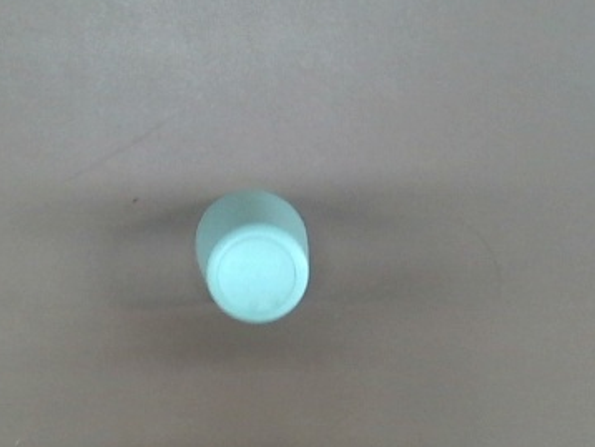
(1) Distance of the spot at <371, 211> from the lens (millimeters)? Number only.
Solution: 438
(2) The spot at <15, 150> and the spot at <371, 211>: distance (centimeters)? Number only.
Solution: 23.8
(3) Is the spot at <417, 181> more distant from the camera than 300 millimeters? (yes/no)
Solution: yes
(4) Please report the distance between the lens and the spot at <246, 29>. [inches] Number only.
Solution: 16.0
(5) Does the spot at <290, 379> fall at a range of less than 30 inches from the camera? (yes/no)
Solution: yes
